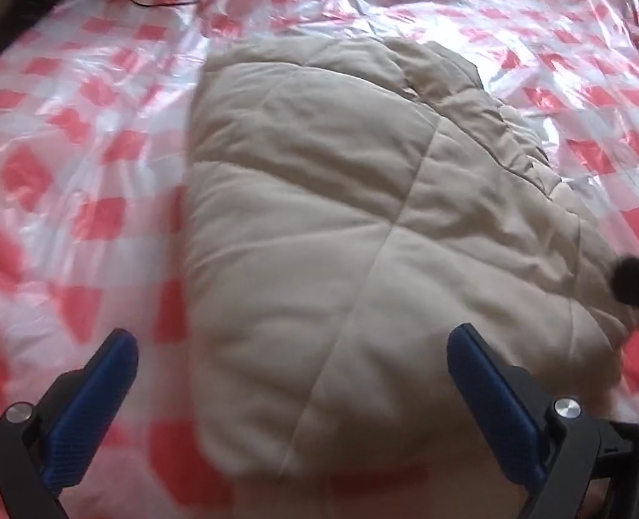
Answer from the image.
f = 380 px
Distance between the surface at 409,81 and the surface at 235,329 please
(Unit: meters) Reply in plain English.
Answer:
Roughly 0.185 meters in a straight line.
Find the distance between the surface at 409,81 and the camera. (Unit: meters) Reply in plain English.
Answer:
Maybe 0.226 meters.
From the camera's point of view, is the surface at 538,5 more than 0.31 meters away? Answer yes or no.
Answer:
Yes.
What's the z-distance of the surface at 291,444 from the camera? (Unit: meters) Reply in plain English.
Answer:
Approximately 0.130 meters.
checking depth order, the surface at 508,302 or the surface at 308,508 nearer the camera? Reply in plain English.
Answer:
The surface at 508,302, by the look of it.
